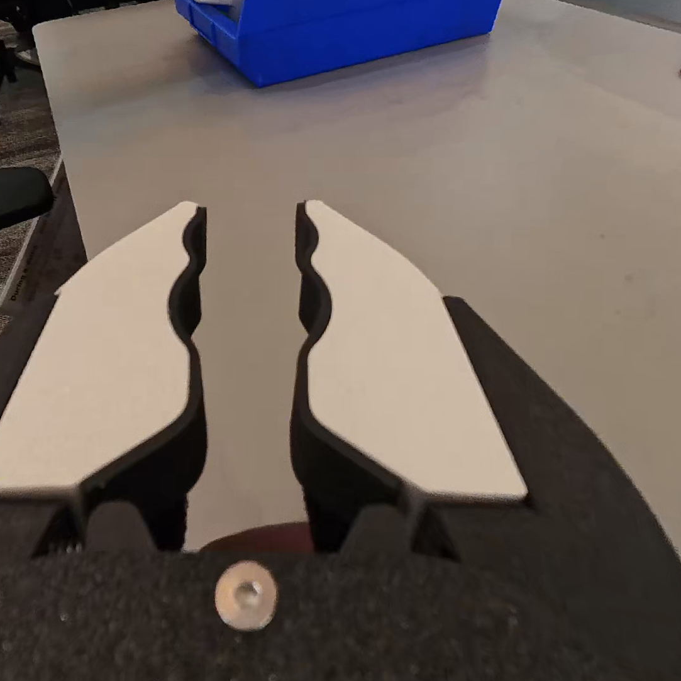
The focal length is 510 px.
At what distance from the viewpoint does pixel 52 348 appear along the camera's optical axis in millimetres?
77

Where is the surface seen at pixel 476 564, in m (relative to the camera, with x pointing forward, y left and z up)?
(0.064, -0.014, -0.023)

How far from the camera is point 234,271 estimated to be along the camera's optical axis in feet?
0.89

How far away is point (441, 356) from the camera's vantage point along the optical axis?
3.43 inches

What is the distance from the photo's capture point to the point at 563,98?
1.352 ft

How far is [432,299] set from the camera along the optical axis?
9.7 cm

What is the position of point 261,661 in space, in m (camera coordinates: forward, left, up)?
(0.051, 0.008, -0.027)

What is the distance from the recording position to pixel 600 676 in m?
0.06

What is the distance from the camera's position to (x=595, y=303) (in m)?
0.27

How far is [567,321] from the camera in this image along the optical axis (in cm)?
26.0

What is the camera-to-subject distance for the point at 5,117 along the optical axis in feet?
6.09
